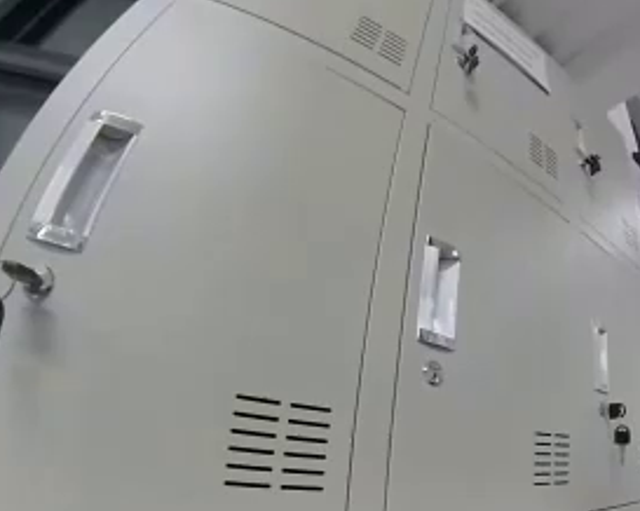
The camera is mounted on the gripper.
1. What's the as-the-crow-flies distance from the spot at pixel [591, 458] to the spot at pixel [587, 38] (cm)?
About 198.1 cm.
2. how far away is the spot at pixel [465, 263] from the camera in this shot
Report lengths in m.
About 0.341 m.
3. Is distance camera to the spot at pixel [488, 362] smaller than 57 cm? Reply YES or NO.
YES.
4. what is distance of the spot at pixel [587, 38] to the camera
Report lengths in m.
About 1.381 m.
